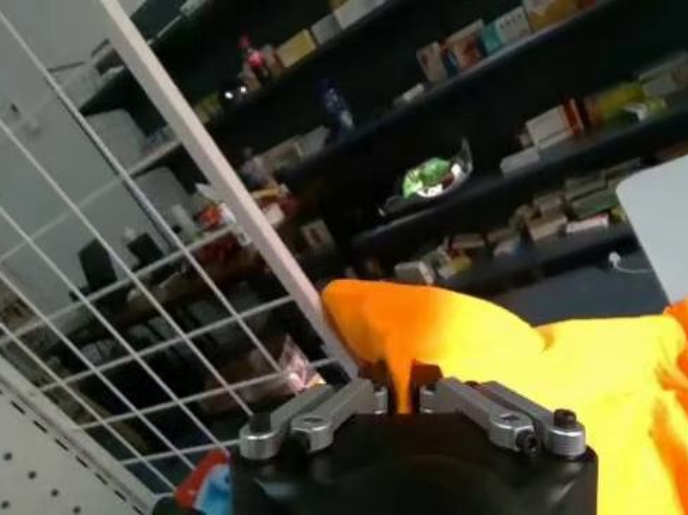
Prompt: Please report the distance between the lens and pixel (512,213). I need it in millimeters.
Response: 1915 mm or so.

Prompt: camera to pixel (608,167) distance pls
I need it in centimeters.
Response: Approximately 159.3 cm.

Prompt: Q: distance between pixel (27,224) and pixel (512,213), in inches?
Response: Around 85.1 in.

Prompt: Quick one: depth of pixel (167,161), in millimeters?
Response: Maybe 2277 mm.

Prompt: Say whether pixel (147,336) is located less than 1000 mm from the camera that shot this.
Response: No.

